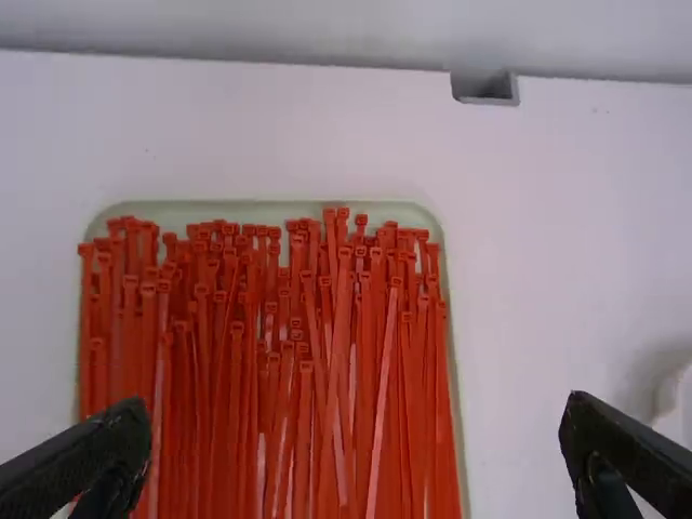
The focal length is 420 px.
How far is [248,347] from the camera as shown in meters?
0.292

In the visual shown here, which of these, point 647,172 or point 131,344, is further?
point 647,172

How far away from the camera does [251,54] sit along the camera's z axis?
365 millimetres

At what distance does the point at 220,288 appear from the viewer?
0.976 ft

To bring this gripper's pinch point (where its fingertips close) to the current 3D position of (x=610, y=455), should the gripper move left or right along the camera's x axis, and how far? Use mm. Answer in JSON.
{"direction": "right", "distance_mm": 46}

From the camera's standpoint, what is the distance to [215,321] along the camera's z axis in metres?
0.292

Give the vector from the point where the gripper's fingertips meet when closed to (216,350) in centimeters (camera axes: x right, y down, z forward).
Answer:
(-9.6, 2.5, 19.4)

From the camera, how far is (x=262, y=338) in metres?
0.299

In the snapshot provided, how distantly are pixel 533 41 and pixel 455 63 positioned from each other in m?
0.069

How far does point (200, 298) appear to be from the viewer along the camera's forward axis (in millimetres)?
288

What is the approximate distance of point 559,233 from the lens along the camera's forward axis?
1.207 feet

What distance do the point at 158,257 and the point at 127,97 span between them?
131mm

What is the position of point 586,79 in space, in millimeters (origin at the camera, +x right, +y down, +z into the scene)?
(231, -184, 417)

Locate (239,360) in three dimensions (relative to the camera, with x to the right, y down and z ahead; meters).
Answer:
(-0.079, 0.066, 0.287)

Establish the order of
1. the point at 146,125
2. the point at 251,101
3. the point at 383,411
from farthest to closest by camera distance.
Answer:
the point at 251,101 > the point at 146,125 > the point at 383,411

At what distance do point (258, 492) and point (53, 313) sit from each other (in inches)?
7.19

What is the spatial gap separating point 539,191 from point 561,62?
142mm

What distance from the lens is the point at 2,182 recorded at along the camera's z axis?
0.293 metres

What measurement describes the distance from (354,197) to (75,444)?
276 mm

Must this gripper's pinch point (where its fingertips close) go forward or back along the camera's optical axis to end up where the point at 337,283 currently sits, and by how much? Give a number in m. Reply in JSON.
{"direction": "forward", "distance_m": 0.212}

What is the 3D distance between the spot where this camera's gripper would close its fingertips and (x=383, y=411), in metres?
0.217

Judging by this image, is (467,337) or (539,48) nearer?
(467,337)

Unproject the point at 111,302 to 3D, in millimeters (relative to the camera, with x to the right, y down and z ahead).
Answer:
(-162, 26, 279)

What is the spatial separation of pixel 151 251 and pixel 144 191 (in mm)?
50

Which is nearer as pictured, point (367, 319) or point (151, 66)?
point (367, 319)

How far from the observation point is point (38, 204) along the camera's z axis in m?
0.294

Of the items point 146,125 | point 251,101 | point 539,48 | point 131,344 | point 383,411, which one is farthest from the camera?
point 539,48
